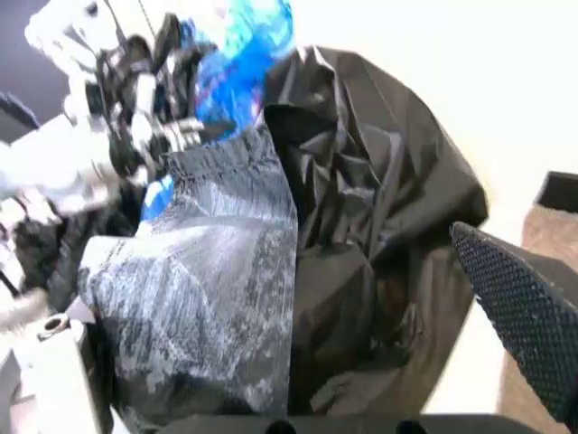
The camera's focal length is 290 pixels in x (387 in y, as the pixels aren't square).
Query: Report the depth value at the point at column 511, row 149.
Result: 0.518m
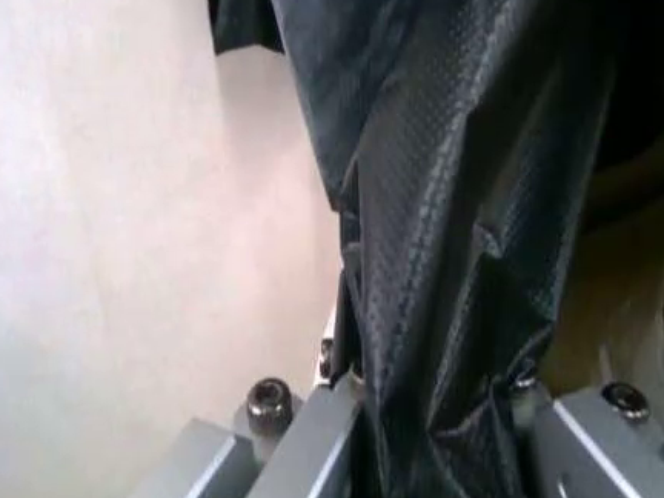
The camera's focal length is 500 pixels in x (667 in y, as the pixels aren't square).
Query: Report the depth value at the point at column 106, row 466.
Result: 0.478m
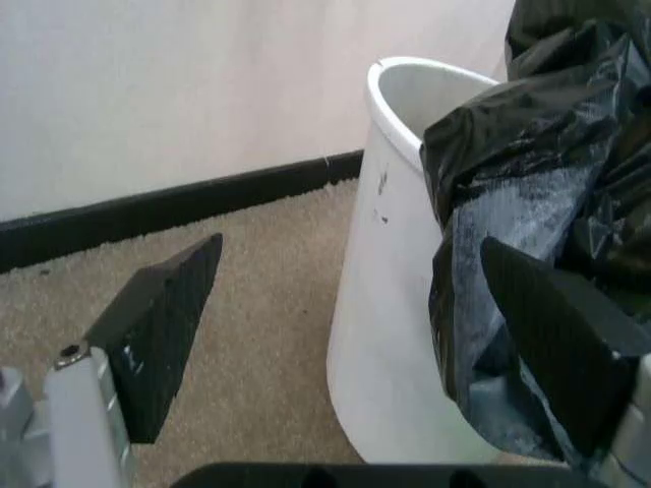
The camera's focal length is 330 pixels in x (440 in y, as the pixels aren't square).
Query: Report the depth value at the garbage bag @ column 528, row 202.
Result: 0.137m
